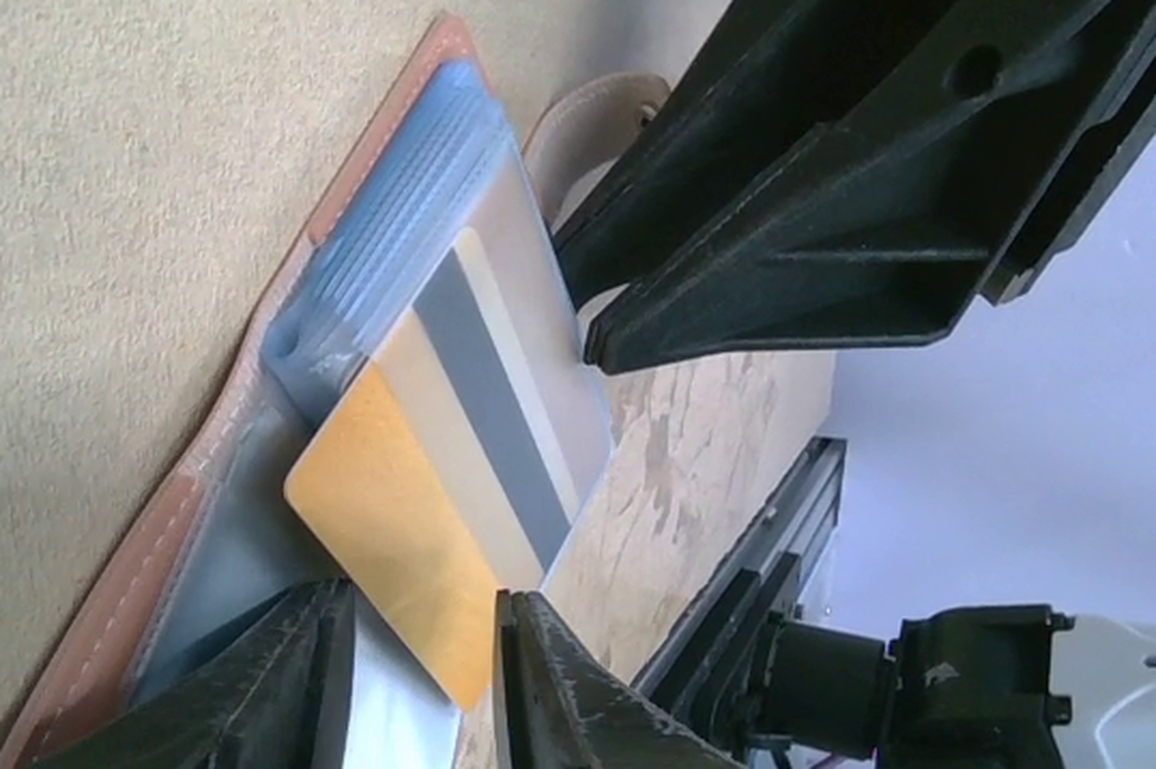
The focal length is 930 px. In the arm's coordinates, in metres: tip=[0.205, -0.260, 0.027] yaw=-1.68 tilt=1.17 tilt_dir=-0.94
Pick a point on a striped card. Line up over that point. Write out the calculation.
Striped card: at (452, 462)
Going straight down, the gripper lands at: (384, 596)
Offset right in the image ≈ 0.017 m
Offset up in the image ≈ 0.020 m
Image right, in the arm's axes = (cos(yaw), sin(yaw)) = (cos(-1.68), sin(-1.68)) = (-0.109, -0.994)
Image up, in the arm's axes = (-sin(yaw), cos(yaw)) = (0.994, -0.109)
Move = offset right × image right + offset up × image up = 0.017 × (-0.109, -0.994) + 0.020 × (0.994, -0.109) = (0.018, -0.019) m
Target = tip + move = (0.205, -0.260) + (0.018, -0.019) = (0.223, -0.279) m
Distance to move = √(0.018² + (-0.019)²) = 0.026 m
Lined up before moving (within 0.02 m)? 0.026 ≥ 0.02, so no
